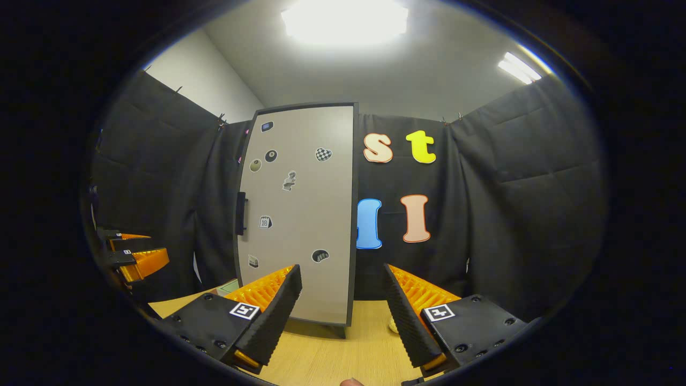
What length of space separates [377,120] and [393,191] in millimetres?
589

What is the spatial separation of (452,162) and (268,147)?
3.461 feet

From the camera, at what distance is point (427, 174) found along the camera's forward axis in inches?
39.04

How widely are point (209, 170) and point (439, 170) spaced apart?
1.577 metres

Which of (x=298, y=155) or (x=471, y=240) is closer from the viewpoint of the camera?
(x=298, y=155)

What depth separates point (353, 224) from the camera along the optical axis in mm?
378

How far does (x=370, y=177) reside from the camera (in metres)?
1.005

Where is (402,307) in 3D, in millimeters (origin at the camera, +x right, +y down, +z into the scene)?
(36, 78, 81)

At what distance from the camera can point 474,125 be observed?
2.772 ft

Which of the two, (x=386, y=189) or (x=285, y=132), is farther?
(x=386, y=189)

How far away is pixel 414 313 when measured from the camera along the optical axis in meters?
0.066

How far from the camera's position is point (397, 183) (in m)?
0.999

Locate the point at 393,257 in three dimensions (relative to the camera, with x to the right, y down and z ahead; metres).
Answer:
(0.291, 0.405, 0.925)

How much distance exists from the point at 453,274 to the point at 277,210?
103.3 cm

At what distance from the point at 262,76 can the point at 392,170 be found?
7.232 feet

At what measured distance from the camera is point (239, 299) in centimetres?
7.5

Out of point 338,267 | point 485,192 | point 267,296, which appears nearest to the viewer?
point 267,296

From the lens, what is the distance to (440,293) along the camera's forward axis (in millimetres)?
82

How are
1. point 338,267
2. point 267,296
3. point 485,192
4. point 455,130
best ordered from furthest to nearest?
point 455,130, point 485,192, point 338,267, point 267,296

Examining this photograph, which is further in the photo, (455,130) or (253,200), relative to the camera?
(455,130)

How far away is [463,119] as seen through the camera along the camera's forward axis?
0.916 meters

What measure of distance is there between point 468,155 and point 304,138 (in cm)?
101.3

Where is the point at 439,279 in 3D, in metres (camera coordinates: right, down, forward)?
(0.590, 0.575, 0.829)
